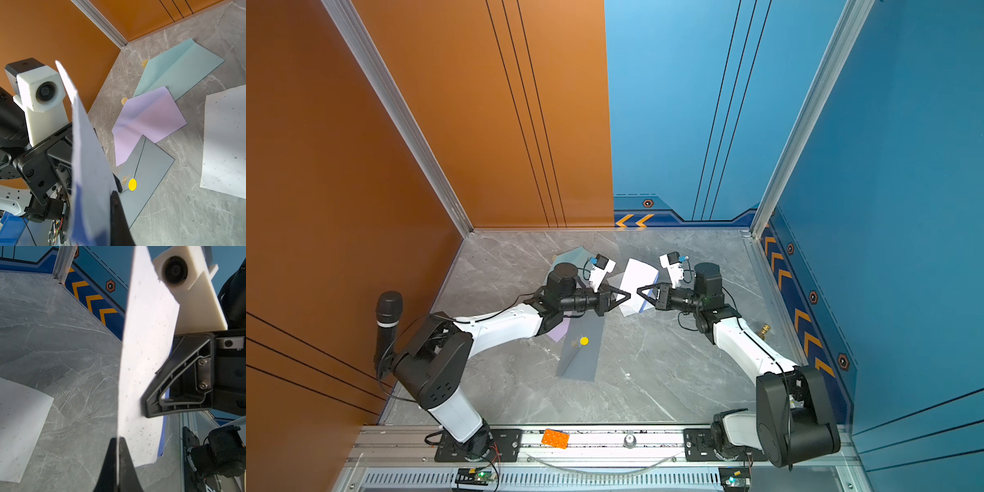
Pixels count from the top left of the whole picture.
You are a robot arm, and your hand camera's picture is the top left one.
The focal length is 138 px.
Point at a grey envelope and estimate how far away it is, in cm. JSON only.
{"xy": [149, 168], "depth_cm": 31.7}
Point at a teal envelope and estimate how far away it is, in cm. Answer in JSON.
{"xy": [180, 66], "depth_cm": 37.7}
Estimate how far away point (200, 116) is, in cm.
27.8
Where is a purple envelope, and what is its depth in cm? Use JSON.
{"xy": [147, 119], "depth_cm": 38.7}
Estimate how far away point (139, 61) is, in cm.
57.2
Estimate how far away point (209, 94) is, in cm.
28.0
